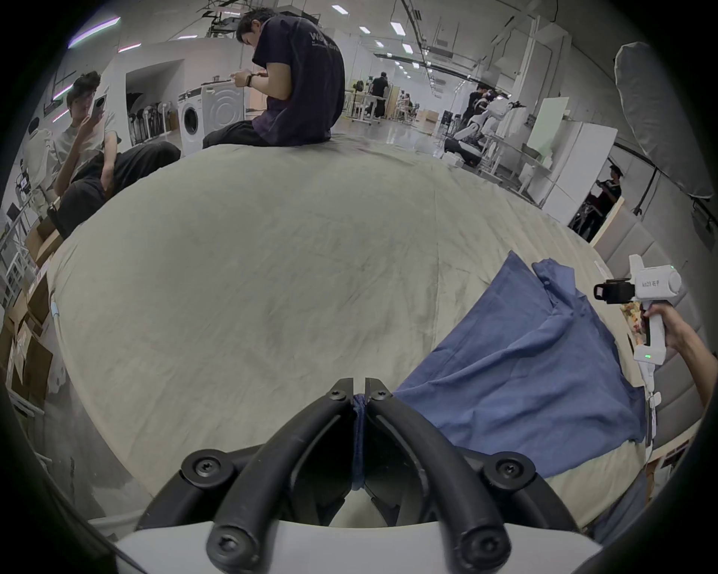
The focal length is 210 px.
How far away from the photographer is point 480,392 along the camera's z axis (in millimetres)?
169

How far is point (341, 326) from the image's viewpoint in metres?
0.20

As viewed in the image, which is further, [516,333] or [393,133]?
[393,133]

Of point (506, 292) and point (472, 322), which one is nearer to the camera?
point (472, 322)

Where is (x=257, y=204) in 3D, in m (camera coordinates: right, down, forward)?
(-0.173, -0.143, 0.319)

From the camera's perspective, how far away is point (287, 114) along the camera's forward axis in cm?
50.3

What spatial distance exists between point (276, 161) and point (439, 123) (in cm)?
645.5

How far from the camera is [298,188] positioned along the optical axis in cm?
37.2

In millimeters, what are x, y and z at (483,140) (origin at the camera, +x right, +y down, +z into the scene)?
(2296, -2722, 2876)

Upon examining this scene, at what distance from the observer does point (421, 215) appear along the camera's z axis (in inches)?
14.66

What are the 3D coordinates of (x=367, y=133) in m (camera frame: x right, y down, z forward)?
(0.150, -2.878, 3.289)

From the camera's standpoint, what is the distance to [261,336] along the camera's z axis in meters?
0.18

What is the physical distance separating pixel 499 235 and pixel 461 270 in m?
0.21

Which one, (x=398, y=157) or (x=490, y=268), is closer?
(x=490, y=268)

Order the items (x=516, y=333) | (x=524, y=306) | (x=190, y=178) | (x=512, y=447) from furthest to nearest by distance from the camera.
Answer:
(x=190, y=178) → (x=524, y=306) → (x=516, y=333) → (x=512, y=447)

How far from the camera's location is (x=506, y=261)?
1.053ft

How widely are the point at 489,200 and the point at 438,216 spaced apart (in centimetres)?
33.3

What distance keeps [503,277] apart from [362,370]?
0.27 m

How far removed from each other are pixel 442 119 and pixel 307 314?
6797 mm

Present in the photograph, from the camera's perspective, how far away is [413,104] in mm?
4411

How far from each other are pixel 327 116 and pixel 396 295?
2.426 ft

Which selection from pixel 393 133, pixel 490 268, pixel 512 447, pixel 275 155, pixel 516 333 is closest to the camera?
pixel 512 447

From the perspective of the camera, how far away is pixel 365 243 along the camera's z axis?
0.948 feet
